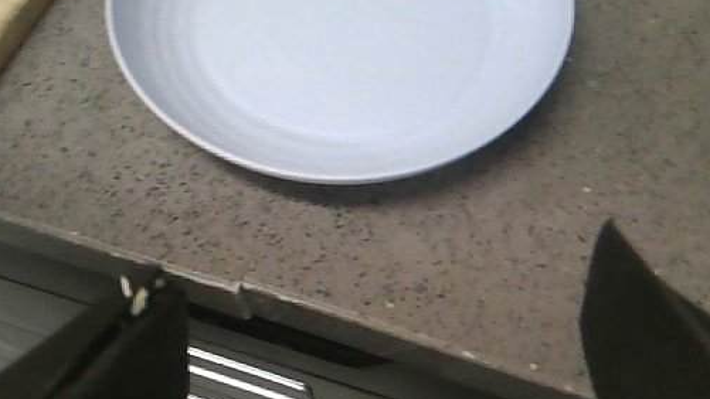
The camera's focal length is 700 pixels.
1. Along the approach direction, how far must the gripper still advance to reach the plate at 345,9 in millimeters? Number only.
270
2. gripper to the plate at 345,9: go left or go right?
left
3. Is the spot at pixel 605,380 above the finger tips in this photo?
no
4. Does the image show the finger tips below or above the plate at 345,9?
below
